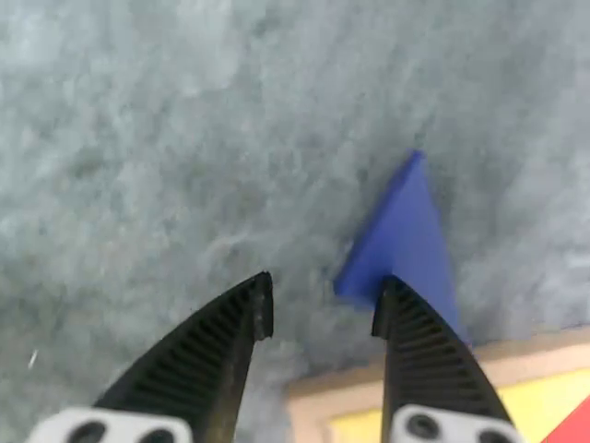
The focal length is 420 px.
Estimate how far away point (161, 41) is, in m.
0.124
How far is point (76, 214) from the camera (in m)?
0.135
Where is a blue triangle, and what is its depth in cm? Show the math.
Location: (406, 235)
Edge pixels: (344, 265), (446, 244)
Size in the image = √((446 - 344)² + (265 - 244)²) = 104 px
Actual size ≈ 3.5 cm
Distance = focal length × actual size / size in the image = 420 × 3.5 / 104 = 14.1 cm
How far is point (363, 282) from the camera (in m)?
0.141
